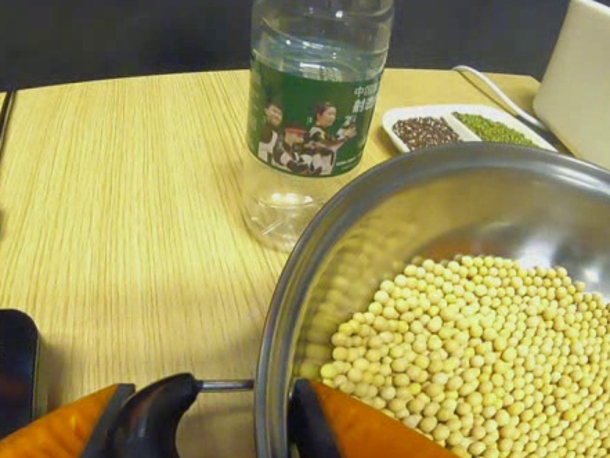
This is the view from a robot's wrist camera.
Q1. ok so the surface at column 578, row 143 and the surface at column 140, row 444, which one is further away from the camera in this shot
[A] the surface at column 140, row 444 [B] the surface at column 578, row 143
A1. [B]

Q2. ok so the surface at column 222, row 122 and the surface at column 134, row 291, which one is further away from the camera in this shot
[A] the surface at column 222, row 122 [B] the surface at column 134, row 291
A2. [A]

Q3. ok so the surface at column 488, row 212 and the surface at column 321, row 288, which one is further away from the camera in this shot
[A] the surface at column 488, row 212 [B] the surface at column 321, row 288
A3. [A]

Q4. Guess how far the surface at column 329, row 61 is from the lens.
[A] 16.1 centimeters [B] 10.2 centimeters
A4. [A]

